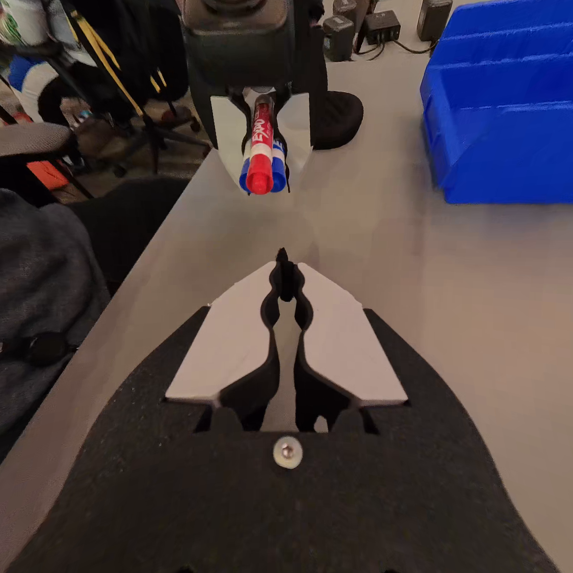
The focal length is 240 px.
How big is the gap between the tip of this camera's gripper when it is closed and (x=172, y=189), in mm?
366

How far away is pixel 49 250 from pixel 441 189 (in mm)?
457

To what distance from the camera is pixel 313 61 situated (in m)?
0.163

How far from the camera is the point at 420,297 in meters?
0.228

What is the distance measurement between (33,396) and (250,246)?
0.249 meters

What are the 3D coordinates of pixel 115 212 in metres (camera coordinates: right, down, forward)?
(-0.270, -0.118, 0.380)

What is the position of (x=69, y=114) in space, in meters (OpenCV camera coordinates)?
(-1.823, -1.444, 2.021)

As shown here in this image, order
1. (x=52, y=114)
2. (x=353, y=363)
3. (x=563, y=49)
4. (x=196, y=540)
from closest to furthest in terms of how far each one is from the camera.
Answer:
(x=196, y=540), (x=353, y=363), (x=563, y=49), (x=52, y=114)

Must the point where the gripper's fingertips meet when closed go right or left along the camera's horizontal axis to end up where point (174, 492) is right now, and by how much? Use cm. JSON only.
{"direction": "left", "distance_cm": 2.1}

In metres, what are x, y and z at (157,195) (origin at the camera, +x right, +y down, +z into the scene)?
(-0.215, -0.151, 0.400)

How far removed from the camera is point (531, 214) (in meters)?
0.252

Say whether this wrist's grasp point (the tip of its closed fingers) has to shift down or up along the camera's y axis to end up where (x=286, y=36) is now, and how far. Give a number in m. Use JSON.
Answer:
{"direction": "up", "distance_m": 0.083}

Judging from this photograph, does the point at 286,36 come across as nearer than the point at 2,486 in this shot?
Yes

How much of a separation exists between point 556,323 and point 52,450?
1.448ft

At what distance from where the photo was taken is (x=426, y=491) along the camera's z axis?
1.74 inches

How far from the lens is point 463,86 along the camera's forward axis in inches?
12.70

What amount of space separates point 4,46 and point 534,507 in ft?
6.480

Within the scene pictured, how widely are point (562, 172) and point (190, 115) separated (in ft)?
7.101

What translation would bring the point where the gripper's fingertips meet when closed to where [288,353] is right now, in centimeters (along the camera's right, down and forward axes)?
(0.1, 7.3, 7.8)

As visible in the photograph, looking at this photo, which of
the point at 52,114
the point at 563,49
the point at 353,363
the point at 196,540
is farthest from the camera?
the point at 52,114

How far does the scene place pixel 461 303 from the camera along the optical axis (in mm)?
220

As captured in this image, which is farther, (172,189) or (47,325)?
(172,189)

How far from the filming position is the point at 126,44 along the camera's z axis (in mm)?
1020

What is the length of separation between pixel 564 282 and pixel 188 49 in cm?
32.4

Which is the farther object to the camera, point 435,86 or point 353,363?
point 435,86

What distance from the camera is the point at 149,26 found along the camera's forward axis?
990 mm

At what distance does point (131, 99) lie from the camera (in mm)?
1150
